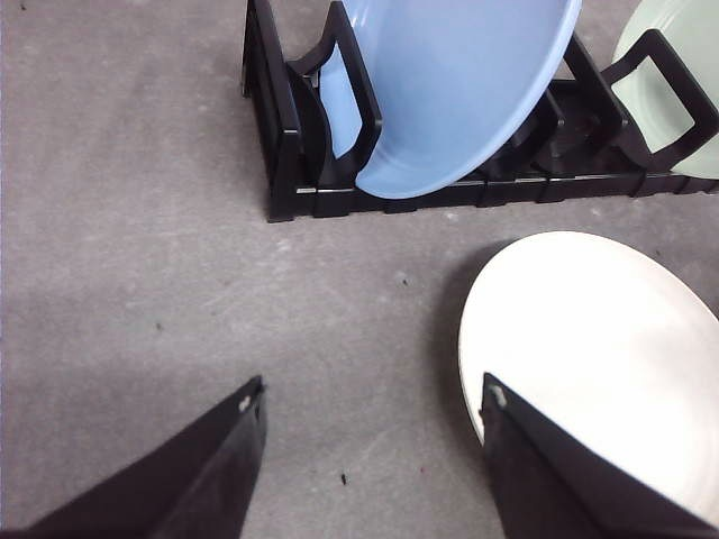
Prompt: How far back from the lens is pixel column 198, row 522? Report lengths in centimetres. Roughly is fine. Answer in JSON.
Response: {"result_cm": 8}

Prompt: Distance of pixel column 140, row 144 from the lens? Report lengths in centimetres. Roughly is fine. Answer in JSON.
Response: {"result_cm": 33}

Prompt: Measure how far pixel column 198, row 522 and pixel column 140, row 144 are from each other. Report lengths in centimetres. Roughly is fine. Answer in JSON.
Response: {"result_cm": 30}

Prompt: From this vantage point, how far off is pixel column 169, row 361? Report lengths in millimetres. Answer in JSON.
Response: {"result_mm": 266}

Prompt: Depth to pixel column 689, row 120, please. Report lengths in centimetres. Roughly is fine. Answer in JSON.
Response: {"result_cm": 42}

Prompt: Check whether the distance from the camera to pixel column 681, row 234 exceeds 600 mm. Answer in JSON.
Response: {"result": false}

